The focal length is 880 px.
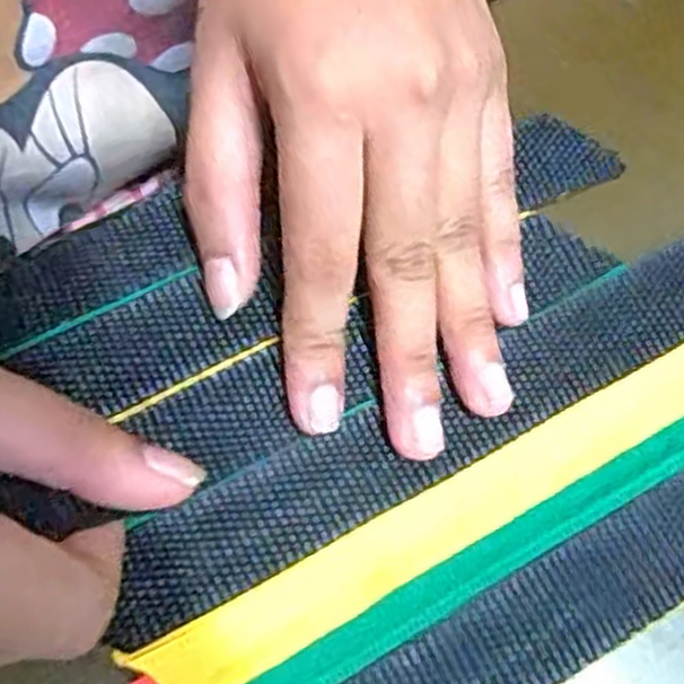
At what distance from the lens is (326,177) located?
0.195m

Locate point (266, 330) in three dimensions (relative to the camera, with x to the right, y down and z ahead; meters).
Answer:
(-0.019, -0.003, 0.228)

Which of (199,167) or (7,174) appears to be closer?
(199,167)

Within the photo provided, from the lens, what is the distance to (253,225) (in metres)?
0.218

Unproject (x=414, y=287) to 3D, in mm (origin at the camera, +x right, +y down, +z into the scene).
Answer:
(18, -13, 211)

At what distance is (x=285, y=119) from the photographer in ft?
0.640

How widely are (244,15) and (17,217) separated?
146 millimetres

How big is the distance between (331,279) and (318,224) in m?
0.013

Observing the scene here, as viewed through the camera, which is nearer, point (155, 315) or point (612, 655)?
point (612, 655)

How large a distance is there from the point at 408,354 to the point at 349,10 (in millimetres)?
80

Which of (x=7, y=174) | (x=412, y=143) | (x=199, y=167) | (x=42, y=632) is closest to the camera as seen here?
(x=42, y=632)

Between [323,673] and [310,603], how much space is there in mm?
15

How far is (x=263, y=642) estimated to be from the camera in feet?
0.671

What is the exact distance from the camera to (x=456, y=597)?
0.670 ft

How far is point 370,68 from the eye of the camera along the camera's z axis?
187 millimetres

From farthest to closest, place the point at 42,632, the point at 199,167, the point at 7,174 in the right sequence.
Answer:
the point at 7,174 > the point at 199,167 > the point at 42,632

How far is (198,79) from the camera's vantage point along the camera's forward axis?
8.55 inches

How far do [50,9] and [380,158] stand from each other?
0.116 meters

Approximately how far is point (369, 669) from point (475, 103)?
5.24 inches

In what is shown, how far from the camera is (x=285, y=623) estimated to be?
0.206 metres

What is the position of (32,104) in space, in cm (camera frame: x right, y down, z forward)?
(-9.3, -7.2, 26.8)

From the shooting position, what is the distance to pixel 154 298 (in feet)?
0.755

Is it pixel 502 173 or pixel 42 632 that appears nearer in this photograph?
pixel 42 632
